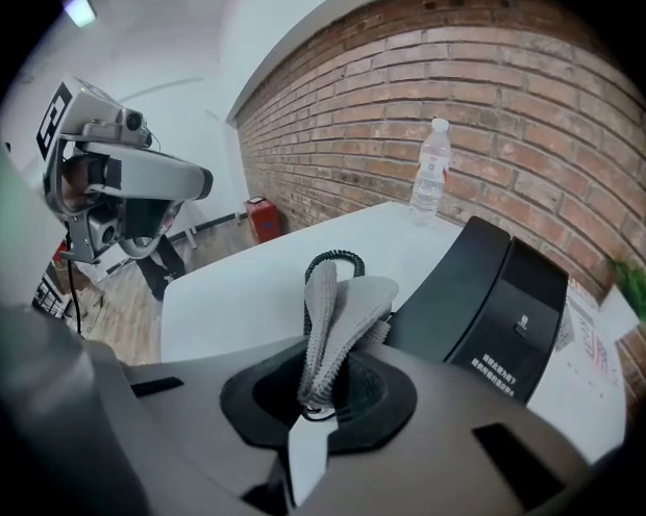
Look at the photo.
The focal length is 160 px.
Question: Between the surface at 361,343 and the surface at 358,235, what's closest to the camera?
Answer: The surface at 361,343

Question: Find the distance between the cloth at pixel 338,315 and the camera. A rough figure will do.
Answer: About 0.10 m

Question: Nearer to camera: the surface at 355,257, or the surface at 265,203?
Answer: The surface at 355,257

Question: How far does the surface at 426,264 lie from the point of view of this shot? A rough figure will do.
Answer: About 0.22 m

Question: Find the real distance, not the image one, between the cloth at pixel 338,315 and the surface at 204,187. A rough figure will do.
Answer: About 0.13 m

